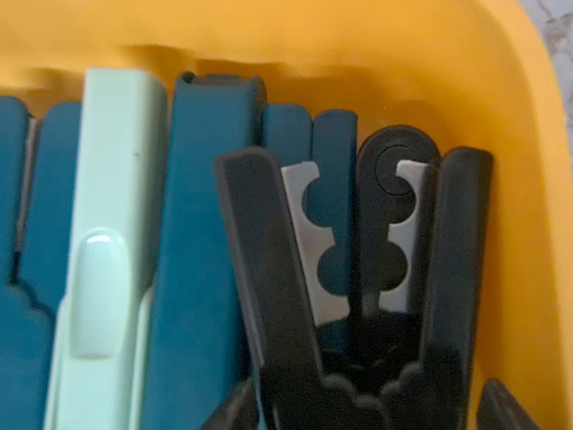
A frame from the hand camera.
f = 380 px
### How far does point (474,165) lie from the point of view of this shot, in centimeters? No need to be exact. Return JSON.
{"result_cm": 10}

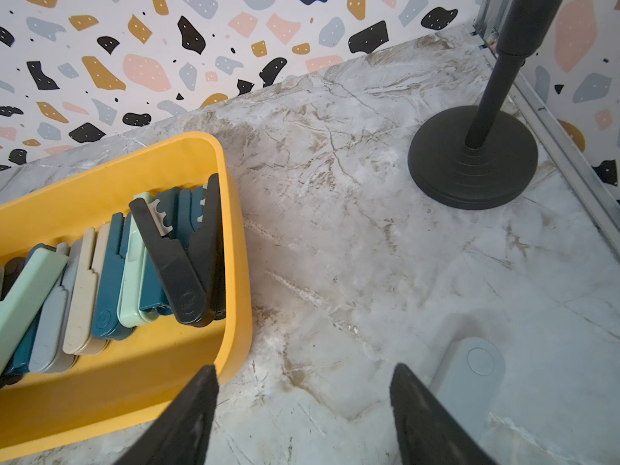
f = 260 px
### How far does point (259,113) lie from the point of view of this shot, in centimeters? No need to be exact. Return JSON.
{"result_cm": 38}

